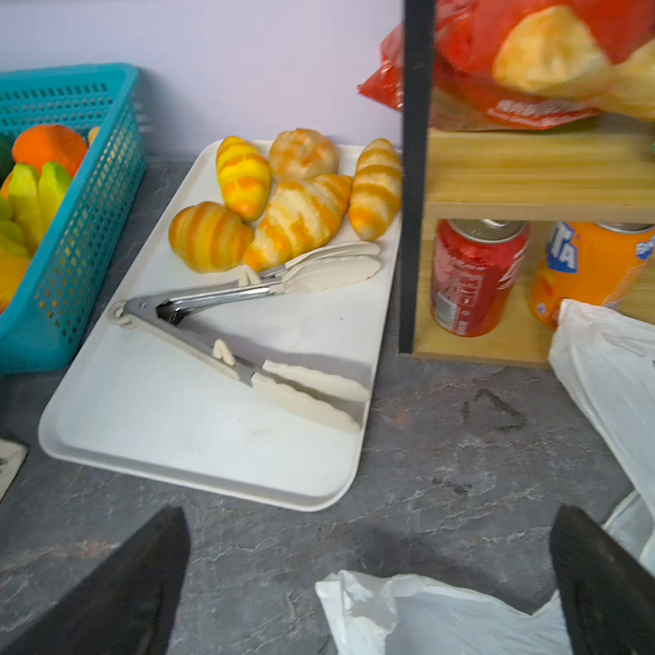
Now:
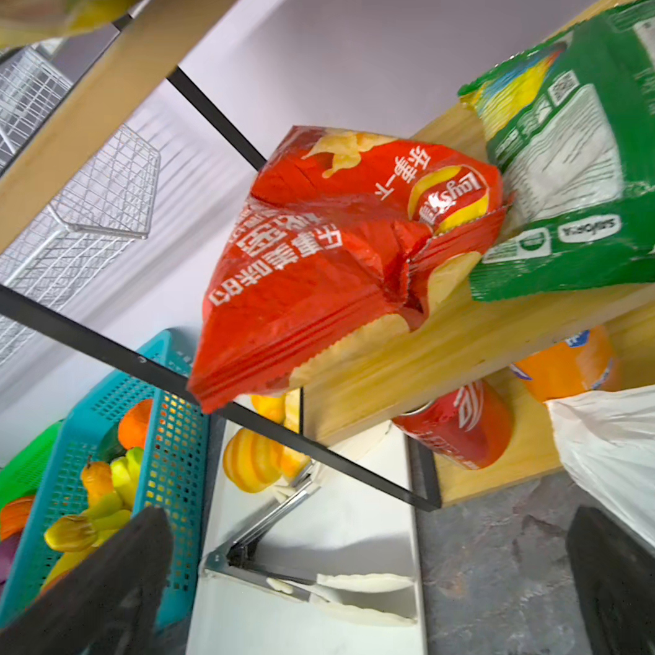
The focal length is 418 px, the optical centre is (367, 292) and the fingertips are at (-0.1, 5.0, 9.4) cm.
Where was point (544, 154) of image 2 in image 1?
out of view
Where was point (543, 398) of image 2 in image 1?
[560, 296]
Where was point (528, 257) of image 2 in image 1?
out of view
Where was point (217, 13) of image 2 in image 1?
out of view
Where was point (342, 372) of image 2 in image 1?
[463, 159]
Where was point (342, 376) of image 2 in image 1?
[466, 163]
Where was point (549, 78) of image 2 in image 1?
out of view
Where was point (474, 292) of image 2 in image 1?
out of view
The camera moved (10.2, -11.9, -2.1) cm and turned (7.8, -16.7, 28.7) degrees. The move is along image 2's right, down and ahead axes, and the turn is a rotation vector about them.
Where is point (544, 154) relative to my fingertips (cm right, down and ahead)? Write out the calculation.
Match in image 1: out of view, so can't triangulate
Depth by eye: about 19.2 cm
Right of the camera: about 8.1 cm
Down from the camera: about -5.9 cm
Offset = (right, down, depth) - fingertips = (8.1, -5.9, 19.2) - (-0.1, 5.0, 9.4) = (8.2, -10.9, 9.8) cm
Between the fingers? no
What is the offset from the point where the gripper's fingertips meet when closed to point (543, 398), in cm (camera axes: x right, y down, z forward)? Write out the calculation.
Match in image 1: (560, 296)
Lens distortion: small
With the camera's turn undone = (560, 296) rotated by (-7.8, 16.7, -28.7) degrees = (716, 212)
Shift in y = 212 - 398 = -186 px
Pixels from centre = 212 - 292 = -80 px
Depth = (focal length * move down - pixels from centre * move ahead) / shift = (418 * (-11.9) - (-80) * (-2.1)) / (-186) = (-4974.2 - 168) / (-186) = -5142.2 / (-186) = 27.6 cm
Right of the camera: about 11.6 cm
Down from the camera: about 6.6 cm
Offset = (right, down, depth) - fingertips = (11.6, 6.6, 27.6) - (-0.1, 5.0, 9.4) = (11.7, 1.6, 18.2) cm
Between the fingers? no
